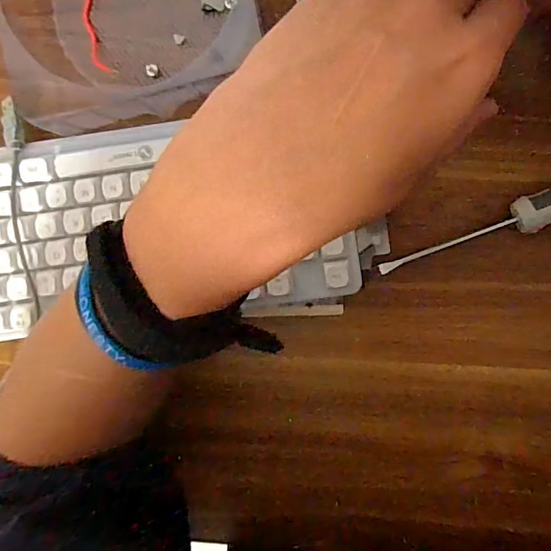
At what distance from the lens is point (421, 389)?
0.33m

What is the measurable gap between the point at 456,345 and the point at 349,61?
0.770ft

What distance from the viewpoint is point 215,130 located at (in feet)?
0.45

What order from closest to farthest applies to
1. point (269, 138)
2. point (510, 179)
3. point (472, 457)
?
point (269, 138)
point (510, 179)
point (472, 457)

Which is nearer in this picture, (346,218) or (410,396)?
(346,218)

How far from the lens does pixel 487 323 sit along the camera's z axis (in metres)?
0.31

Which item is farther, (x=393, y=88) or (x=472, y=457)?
(x=472, y=457)

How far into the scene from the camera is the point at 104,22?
1.080 feet

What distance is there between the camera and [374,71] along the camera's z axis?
139mm

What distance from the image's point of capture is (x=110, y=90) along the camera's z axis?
13.38 inches

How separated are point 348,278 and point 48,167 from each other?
0.21m

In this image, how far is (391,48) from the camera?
141mm

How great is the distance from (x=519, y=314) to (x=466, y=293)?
0.04 m

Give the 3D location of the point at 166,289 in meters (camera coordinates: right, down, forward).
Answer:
(-0.036, 0.004, 0.169)

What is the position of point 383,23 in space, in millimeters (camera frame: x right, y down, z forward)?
(36, -84, 144)

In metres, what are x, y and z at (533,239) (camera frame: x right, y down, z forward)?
(0.175, -0.024, 0.297)

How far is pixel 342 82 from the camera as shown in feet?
0.45

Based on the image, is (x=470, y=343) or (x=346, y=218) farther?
(x=470, y=343)

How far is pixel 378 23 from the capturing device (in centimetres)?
14.4

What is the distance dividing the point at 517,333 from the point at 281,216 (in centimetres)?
24.2

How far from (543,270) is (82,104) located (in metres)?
0.34

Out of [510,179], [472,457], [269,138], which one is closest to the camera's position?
[269,138]
